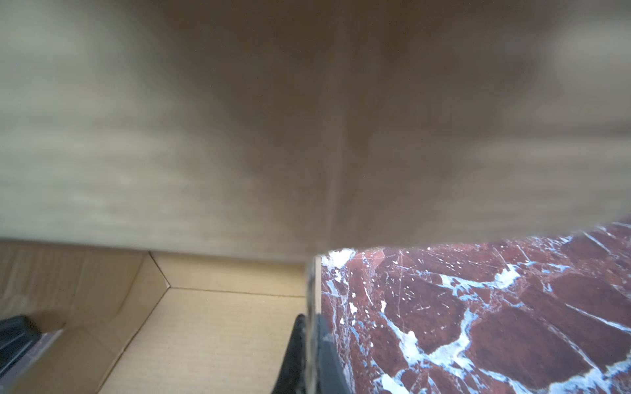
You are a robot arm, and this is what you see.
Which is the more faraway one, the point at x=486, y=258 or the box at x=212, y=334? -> The point at x=486, y=258, by depth.
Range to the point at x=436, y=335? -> Roughly 19 cm from the viewpoint.
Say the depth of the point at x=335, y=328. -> It's about 19 cm away.
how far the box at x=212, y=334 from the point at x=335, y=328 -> 10 cm
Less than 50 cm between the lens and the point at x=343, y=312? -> yes
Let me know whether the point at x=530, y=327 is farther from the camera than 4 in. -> yes
